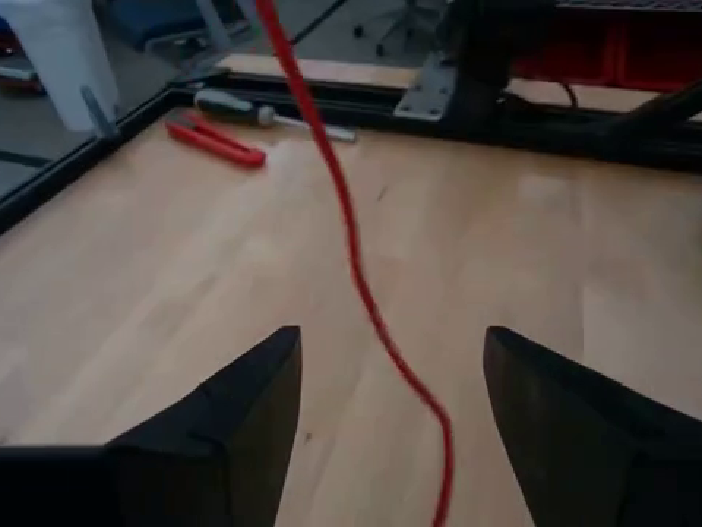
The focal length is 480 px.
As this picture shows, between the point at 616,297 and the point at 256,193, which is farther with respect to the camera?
the point at 256,193

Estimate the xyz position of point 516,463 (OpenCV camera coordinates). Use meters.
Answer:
(0.032, 0.038, 0.089)

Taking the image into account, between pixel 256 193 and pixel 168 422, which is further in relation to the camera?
pixel 256 193

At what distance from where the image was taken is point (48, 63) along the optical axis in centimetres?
208.2

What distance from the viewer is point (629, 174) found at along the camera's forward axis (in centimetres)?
44.2

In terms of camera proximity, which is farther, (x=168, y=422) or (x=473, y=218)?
(x=473, y=218)

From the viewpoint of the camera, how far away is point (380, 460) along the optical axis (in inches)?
9.88

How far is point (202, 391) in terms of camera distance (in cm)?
7.3

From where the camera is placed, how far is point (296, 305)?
0.336 meters

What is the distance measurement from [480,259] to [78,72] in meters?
2.369

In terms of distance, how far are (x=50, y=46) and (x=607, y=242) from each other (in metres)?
2.413

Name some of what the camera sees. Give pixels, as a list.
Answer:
- red wire (357,278)

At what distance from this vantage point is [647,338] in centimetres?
30.2

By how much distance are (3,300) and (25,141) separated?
2361 mm

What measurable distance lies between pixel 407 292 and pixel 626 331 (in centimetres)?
14.6

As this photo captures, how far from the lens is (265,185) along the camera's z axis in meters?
0.450

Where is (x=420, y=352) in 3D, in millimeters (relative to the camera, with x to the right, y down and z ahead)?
(44, 56, 302)

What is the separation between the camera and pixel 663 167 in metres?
0.444
